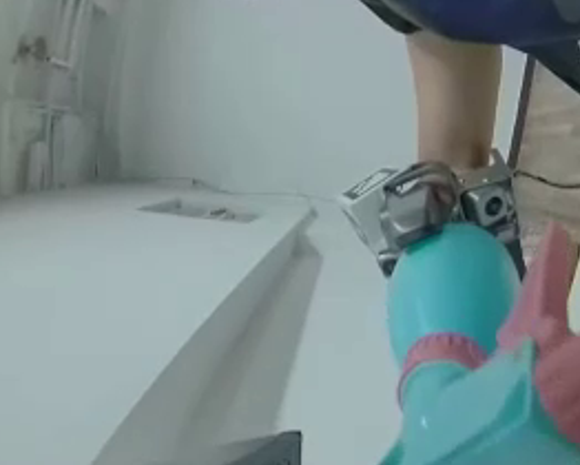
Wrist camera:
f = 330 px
From where the picture was taken, the spot at (527,91) is about 197.3 cm away.
The distance between the camera and the spot at (377,346) comes out to 88.5 cm.
Of the spot at (293,401) and the spot at (280,140), the camera is farther from the spot at (280,140).
The distance between the camera and the spot at (346,362) comes out to 81.5 cm.
The range from the camera to the spot at (220,36) is 237.3 cm.
A string stretched from the spot at (346,362) to the spot at (527,91) would measure 242.5 cm.
